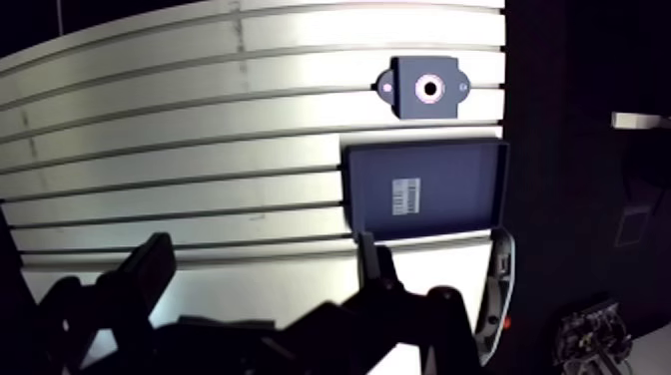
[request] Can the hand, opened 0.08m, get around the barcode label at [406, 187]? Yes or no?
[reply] Yes
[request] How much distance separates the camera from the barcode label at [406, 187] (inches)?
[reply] 19.4in
